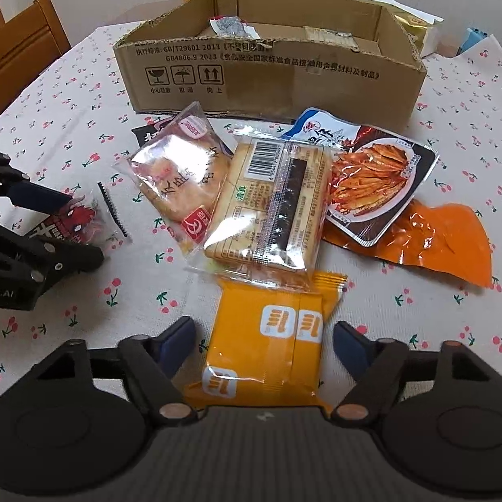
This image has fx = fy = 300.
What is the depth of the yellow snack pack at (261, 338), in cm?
14.0
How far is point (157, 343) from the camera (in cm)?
10.5
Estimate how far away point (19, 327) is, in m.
0.153
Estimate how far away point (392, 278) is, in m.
0.179
